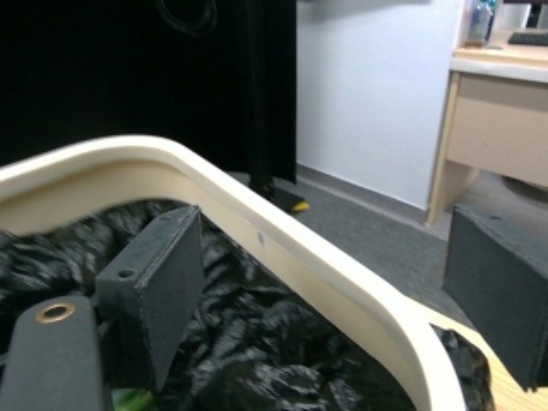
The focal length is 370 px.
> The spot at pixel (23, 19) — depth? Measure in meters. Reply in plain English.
The spot at pixel (23, 19) sits 1.10 m from the camera.
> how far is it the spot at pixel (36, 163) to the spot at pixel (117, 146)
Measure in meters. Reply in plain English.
The real-world distance between the spot at pixel (36, 163) and the spot at pixel (117, 146) is approximately 0.03 m.
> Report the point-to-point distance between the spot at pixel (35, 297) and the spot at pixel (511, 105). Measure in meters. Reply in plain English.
A straight line from the spot at pixel (35, 297) to the spot at pixel (511, 105) would be 1.43 m long.
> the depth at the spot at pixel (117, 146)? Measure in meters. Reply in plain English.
In camera coordinates, the spot at pixel (117, 146) has a depth of 0.16 m.
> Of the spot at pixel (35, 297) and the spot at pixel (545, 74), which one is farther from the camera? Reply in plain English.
Checking the spot at pixel (545, 74) against the spot at pixel (35, 297), the farther from the camera turns out to be the spot at pixel (545, 74).
